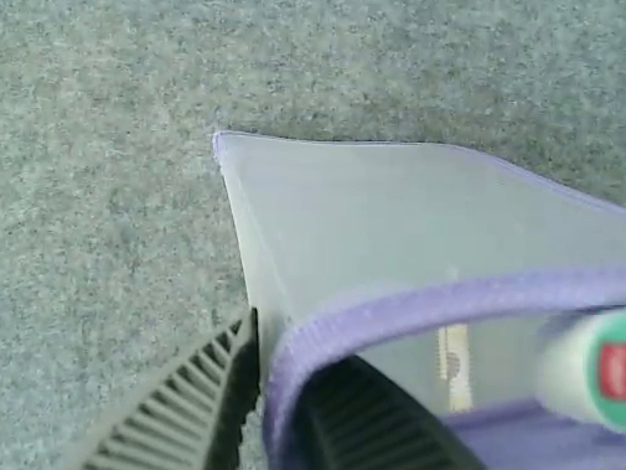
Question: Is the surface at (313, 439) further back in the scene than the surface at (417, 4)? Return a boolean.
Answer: False

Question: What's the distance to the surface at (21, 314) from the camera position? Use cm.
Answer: 27.9 centimetres.

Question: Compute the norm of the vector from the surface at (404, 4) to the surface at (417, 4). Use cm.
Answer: 0.7 centimetres.

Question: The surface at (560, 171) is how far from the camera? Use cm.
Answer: 30.9 centimetres.

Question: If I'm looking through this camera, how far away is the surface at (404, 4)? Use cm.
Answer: 32.0 centimetres.

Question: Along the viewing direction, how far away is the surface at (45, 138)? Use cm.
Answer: 29.5 centimetres.

